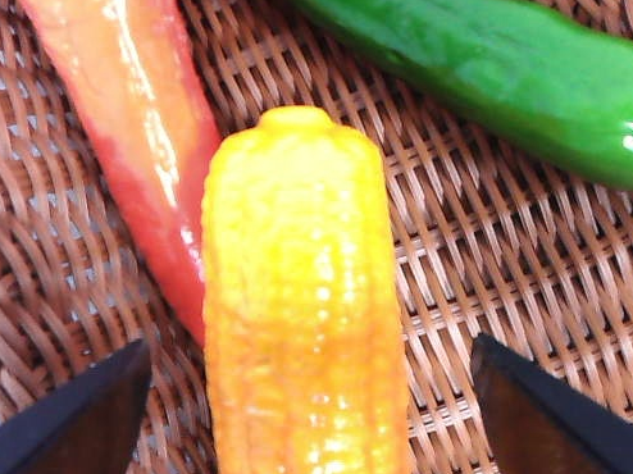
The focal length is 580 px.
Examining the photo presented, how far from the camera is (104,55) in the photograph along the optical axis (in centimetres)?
13.6

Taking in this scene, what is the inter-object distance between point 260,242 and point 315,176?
0.061 feet

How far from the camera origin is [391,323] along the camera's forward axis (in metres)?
0.132

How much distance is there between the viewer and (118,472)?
0.357 feet

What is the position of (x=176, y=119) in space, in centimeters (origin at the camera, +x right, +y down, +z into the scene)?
(-3.5, -2.9, 14.3)

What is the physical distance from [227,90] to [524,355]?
0.382ft

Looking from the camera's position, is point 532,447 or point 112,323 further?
point 112,323

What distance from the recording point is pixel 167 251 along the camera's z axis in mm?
147

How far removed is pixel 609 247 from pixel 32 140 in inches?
6.19

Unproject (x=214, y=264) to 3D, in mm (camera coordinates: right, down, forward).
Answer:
(-23, 6, 130)

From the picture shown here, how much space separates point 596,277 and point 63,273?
14.2 cm

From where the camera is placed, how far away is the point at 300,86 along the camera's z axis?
0.173 meters

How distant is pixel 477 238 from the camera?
17.1cm

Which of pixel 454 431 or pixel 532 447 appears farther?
pixel 454 431

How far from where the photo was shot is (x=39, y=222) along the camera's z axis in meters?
0.141

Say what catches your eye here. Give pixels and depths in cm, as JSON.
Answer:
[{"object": "green pepper", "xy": [470, 46], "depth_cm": 13.8}, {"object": "glossy orange-yellow corn", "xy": [304, 327], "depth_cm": 12.4}, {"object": "red-orange carrot", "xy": [118, 69], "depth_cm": 13.7}]

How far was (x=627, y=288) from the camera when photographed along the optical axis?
0.164 m
